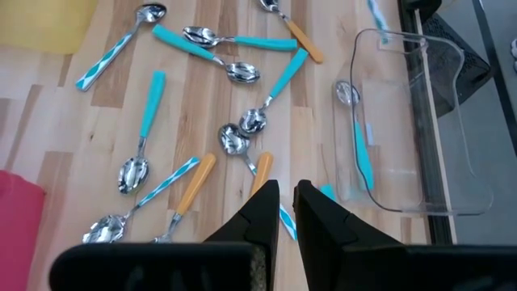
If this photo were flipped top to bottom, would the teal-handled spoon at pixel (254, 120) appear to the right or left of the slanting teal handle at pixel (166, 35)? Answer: Right.
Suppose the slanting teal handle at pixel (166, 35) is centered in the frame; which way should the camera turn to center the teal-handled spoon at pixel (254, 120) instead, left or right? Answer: Right.
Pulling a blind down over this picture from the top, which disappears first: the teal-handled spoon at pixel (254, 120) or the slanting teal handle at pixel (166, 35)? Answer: The slanting teal handle.
